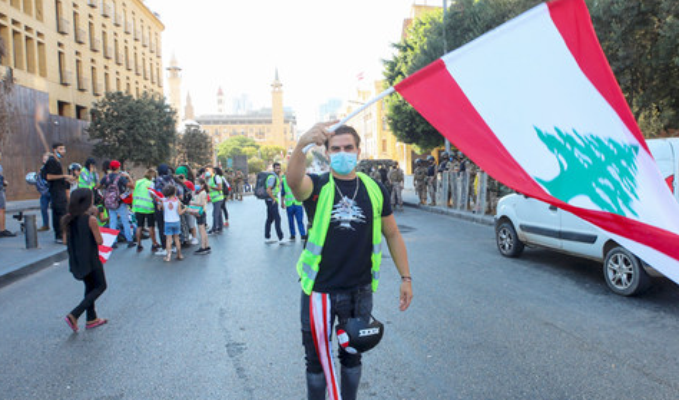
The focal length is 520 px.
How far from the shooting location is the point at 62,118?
32.3 metres

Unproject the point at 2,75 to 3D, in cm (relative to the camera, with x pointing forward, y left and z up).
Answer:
(1645, 1020, 381)

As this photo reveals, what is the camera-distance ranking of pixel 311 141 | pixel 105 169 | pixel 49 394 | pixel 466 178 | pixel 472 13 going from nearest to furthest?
pixel 311 141 → pixel 49 394 → pixel 105 169 → pixel 466 178 → pixel 472 13

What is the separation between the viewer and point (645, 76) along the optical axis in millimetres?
13968

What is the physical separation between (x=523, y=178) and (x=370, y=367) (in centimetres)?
204

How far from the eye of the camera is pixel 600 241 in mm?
6500

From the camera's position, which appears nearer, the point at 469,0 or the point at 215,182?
the point at 215,182

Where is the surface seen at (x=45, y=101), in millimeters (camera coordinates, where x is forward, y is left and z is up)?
(30517, 16571, 5641)

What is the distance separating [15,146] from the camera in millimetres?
26752

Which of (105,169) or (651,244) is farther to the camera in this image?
(105,169)

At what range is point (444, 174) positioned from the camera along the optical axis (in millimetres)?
17833

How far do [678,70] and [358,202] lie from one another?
45.7 ft

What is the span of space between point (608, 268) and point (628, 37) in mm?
9784

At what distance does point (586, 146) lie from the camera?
288 cm

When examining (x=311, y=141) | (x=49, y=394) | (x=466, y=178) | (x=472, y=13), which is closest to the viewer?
(x=311, y=141)

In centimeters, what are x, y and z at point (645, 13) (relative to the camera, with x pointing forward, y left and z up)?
(1298, -814, 495)

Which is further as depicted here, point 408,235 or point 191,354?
point 408,235

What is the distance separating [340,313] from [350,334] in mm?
175

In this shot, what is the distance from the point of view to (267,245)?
10899 millimetres

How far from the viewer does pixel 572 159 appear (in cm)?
291

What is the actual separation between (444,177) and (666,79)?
733cm

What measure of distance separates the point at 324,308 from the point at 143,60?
180 feet

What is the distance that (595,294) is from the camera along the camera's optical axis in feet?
20.1
